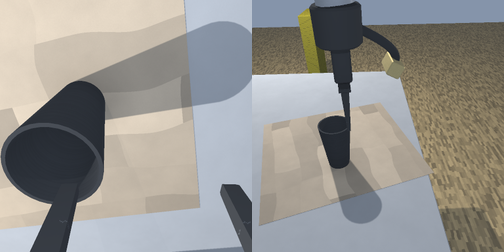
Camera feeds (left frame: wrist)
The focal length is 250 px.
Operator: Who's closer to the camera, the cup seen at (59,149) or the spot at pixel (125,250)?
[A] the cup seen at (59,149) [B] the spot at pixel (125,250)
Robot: [A] the cup seen at (59,149)
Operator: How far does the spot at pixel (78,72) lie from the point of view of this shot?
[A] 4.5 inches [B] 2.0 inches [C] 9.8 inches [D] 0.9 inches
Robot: [C] 9.8 inches
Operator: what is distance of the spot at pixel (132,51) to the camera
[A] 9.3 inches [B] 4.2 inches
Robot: [A] 9.3 inches
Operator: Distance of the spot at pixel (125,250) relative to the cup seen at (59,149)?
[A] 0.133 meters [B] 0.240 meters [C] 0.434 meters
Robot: [B] 0.240 meters
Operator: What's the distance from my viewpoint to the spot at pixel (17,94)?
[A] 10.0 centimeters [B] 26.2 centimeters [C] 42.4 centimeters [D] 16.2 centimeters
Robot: [B] 26.2 centimeters
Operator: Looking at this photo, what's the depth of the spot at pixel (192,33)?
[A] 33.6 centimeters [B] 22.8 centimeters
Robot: [B] 22.8 centimeters
